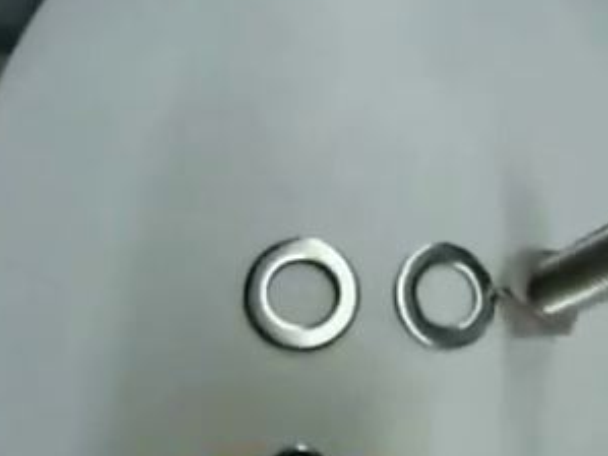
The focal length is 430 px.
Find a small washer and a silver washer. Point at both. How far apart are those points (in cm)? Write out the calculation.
Small washer: pixel (444, 253), depth ≈ 13.8 cm
Silver washer: pixel (318, 253), depth ≈ 13.8 cm
Offset in the image plane ≈ 4.3 cm
Depth offset = 13.8 - 13.8 = 0.0 cm
Straight-line distance = √(offset in the image plane² + depth offset²) = √(4.3² + 0.0²) = 4.3 cm
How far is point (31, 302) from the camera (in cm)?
13.6
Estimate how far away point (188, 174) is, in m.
0.148
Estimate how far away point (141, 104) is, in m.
0.158
